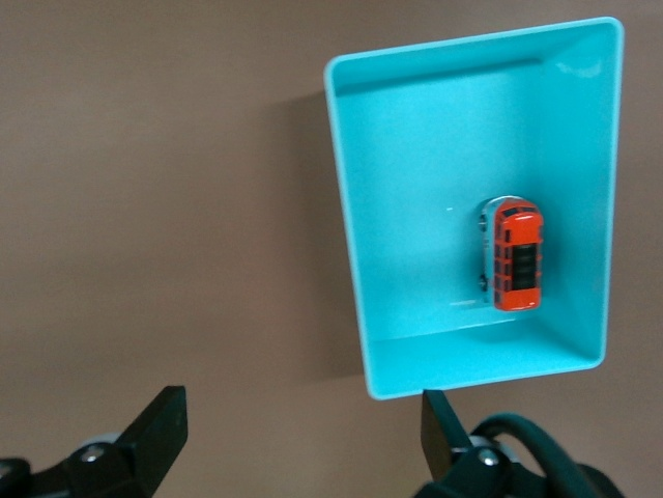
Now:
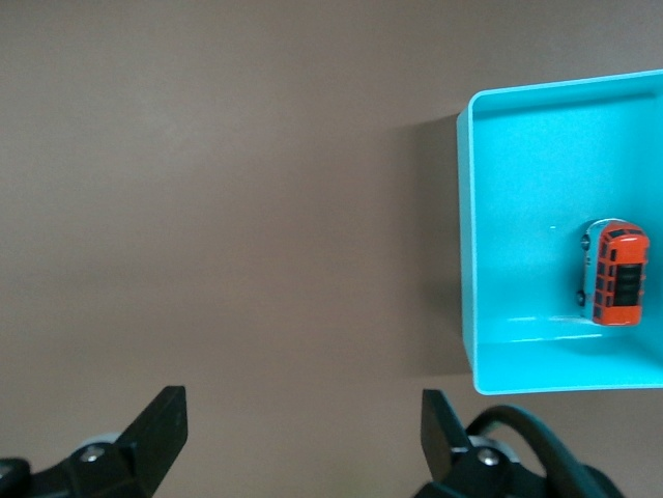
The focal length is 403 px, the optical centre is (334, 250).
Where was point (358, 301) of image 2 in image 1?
[246, 304]
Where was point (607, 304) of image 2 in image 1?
[506, 288]
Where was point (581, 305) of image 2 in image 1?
[484, 290]
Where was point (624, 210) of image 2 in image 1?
[520, 186]
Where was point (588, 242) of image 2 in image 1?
[485, 223]
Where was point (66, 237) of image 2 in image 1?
out of view
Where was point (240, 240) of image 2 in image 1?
[100, 245]
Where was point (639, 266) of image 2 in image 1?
[534, 245]
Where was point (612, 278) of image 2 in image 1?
[508, 261]
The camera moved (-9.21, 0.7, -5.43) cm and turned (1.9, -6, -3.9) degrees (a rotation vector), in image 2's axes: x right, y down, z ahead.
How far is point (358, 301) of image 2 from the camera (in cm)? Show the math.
In image 1: (246, 304)
Lens distortion: small
With the camera's turn undone = (246, 304) rotated by (-1.9, 6, 3.9) degrees = (285, 312)
Disparity in x = 285 - 358 = -73 px
Pixels from centre = 285 - 334 = -49 px
Depth = (focal length * move right - pixels from centre * move ahead) / disparity = (403 * (-9.21) - (-49) * (-5.43)) / (-73) = (-3711.63 - 266.07) / (-73) = -3977.7 / (-73) = 54.5 cm
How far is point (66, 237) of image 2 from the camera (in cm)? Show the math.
In image 1: out of view, so can't triangulate
Depth by eye ~ 55.1 cm
